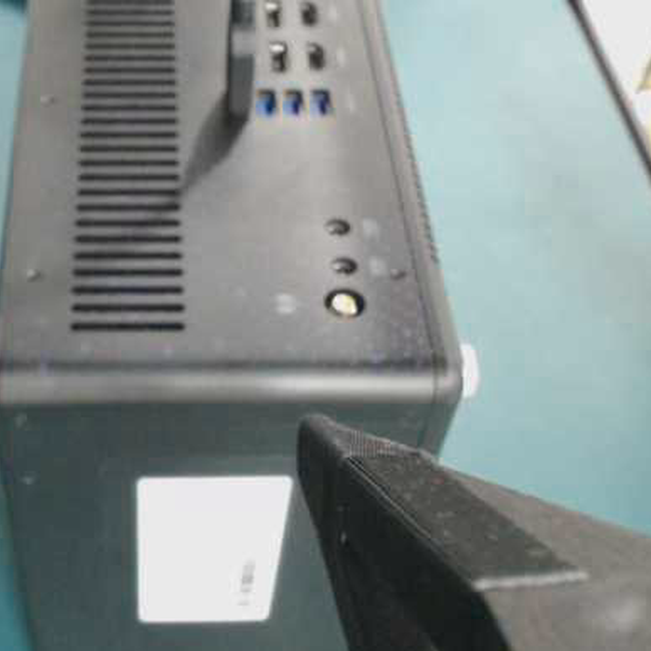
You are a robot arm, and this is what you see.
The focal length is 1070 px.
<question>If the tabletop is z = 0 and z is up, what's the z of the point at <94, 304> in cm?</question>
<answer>Around 18.7 cm.</answer>
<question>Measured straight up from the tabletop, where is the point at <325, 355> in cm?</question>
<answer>Around 18.8 cm.</answer>
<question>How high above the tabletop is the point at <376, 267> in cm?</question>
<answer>Around 18.9 cm.</answer>
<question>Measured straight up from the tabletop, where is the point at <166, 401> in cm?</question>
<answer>Around 17.9 cm.</answer>
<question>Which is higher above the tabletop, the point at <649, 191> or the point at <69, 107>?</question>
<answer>The point at <69, 107>.</answer>
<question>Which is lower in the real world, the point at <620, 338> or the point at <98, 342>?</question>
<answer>The point at <620, 338>.</answer>
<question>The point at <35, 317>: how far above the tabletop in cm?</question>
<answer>Around 18.7 cm.</answer>
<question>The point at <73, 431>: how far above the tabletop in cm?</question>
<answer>Around 16.8 cm.</answer>
